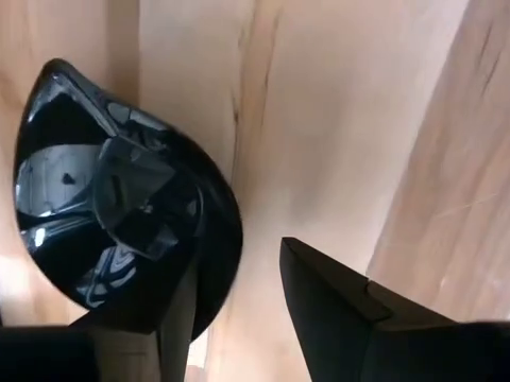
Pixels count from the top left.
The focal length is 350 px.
The glossy black wavy-rimmed mini plate at x=126, y=211 less wide than 3 centimeters?
[1] Yes [2] No
[2] No
Need depth of the glossy black wavy-rimmed mini plate at x=126, y=211 from the camera.
[1] 17.9 centimeters [2] 31.8 centimeters [3] 10.1 centimeters
[3] 10.1 centimeters
